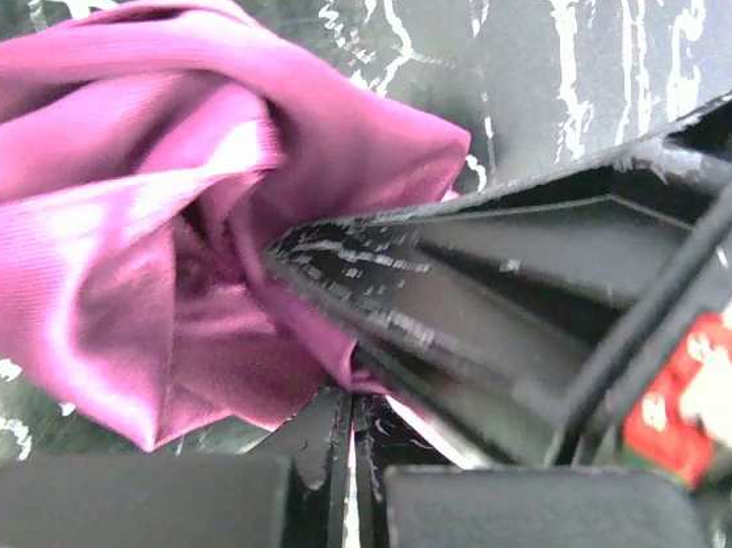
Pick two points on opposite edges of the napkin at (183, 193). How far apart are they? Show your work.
True size ≈ 8.8 cm
Edge pixels: (68, 402), (273, 34)
Size in pixels = sqrt((273 - 68)^2 + (402 - 34)^2) = 421 px
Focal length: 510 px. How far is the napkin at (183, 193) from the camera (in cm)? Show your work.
Depth = focal length * true size / size in pixels = 510 * 8.8 / 421 = 10.7 cm
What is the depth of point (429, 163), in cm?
12.6
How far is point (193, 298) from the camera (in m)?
0.124
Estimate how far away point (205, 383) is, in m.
0.125
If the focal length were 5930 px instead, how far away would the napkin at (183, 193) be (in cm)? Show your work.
Depth = focal length * true size / size in pixels = 5930 * 8.8 / 421 = 124.0 cm
